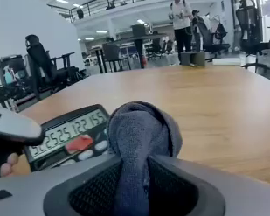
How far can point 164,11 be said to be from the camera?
488.7cm

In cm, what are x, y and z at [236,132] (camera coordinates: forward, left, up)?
(19.3, -17.3, -4.6)

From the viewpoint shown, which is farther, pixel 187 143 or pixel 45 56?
pixel 45 56

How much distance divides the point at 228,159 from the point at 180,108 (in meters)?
0.168

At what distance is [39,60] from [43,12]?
2976 mm

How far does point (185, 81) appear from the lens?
0.478m

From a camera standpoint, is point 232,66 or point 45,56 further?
point 45,56

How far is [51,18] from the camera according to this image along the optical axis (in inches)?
128.86

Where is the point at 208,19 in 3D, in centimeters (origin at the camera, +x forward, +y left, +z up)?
(232.1, -167.0, 195.4)

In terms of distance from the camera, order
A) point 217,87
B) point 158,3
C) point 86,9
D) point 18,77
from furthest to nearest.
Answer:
point 86,9, point 158,3, point 18,77, point 217,87

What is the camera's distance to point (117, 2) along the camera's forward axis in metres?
5.048

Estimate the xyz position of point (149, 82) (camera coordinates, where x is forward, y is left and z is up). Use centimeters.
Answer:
(54.8, -6.0, 10.7)

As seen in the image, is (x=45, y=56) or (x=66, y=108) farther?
(x=45, y=56)

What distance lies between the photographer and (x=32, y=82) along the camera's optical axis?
126.0cm

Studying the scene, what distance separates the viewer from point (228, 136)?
7.47 inches

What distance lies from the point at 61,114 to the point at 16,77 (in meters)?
1.374

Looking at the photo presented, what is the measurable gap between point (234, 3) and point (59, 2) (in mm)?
8237

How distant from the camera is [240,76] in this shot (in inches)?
16.92

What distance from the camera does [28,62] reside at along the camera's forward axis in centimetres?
258.8

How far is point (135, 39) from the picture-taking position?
1.384 m

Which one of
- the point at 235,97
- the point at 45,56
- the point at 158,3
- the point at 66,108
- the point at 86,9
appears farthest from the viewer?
the point at 86,9

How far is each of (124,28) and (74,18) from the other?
2.746 m

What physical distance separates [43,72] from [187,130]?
2.166 m
